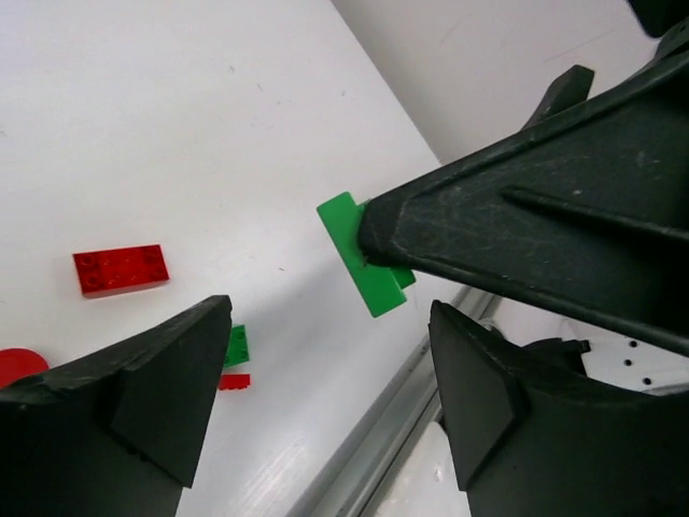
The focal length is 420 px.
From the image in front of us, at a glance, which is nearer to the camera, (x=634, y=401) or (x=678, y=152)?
(x=634, y=401)

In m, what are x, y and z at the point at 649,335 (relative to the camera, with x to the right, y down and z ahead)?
(0.066, 0.016, 0.090)

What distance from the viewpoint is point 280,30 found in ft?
1.920

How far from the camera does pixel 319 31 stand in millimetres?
642

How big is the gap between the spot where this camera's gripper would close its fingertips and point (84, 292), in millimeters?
235

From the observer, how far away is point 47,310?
298mm

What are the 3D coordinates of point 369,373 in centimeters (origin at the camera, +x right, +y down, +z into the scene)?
(2.7, 11.9, 45.6)

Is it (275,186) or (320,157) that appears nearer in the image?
(275,186)

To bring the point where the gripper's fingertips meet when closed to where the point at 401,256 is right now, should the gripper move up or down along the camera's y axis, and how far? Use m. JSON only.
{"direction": "up", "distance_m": 0.018}

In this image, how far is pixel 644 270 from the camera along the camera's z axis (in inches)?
3.91

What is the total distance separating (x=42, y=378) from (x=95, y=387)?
0.014m

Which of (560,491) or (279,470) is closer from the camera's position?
(560,491)

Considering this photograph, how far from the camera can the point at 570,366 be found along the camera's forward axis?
0.439m

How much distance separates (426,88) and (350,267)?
0.692 metres

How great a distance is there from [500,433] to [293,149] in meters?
0.471

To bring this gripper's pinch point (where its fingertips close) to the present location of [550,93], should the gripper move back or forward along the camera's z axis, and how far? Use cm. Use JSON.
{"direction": "forward", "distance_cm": 2.6}

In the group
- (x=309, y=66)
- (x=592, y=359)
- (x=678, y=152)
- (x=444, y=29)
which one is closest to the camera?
(x=678, y=152)

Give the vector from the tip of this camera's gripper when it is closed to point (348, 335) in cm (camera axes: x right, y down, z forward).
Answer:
(1.0, 6.2, 30.8)

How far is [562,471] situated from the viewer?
0.200 feet

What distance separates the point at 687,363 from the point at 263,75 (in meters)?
0.547

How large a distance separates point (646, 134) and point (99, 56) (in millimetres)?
458

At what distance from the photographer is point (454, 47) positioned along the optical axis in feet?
2.181

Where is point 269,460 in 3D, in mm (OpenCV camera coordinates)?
(-63, 167, 355)

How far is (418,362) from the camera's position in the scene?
0.518 metres

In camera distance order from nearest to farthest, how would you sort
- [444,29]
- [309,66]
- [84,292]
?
[84,292], [309,66], [444,29]

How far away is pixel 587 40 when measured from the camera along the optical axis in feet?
1.846

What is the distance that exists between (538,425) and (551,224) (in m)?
0.053
